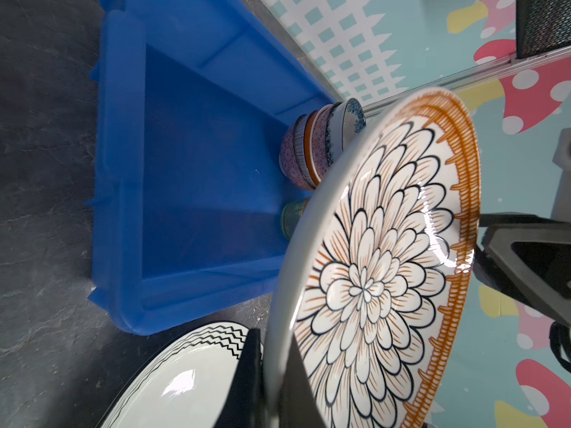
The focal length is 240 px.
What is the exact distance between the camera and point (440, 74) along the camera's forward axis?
0.70 m

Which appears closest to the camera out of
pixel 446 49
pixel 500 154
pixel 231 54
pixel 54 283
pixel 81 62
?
pixel 54 283

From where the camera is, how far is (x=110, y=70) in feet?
0.39

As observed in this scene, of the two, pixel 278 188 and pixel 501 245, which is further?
pixel 278 188

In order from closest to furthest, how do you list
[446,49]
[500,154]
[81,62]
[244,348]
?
[244,348]
[81,62]
[446,49]
[500,154]

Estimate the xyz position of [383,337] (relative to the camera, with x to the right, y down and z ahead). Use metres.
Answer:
(0.073, 0.087, 0.189)

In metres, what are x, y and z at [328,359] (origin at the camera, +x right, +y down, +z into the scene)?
(0.024, 0.078, 0.142)

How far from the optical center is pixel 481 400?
0.64 m

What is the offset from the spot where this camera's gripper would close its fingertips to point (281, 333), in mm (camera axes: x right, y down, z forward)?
(6, -17, -27)

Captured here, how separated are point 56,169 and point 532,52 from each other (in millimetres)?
635

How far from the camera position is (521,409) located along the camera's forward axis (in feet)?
1.96

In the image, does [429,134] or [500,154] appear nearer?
[429,134]

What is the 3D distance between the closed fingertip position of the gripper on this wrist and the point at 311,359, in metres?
0.05

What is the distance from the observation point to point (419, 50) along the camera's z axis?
60.9cm

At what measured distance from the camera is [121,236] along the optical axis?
4.62 inches

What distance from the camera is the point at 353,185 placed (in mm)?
124

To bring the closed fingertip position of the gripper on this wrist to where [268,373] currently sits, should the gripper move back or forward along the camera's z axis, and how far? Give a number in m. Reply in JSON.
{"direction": "back", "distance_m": 0.027}

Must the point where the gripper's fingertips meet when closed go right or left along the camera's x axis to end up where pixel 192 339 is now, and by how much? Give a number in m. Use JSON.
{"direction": "left", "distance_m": 0.080}

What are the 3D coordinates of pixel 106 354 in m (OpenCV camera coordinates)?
(-0.145, 0.106, 0.187)

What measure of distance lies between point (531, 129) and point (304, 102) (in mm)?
641

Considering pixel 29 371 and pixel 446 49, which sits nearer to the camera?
pixel 29 371

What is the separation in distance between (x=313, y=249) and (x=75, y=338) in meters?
0.21

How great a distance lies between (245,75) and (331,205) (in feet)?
0.89

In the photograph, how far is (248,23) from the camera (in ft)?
0.71

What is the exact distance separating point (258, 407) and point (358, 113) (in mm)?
367

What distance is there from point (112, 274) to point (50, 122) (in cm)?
13.8

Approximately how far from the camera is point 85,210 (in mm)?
181
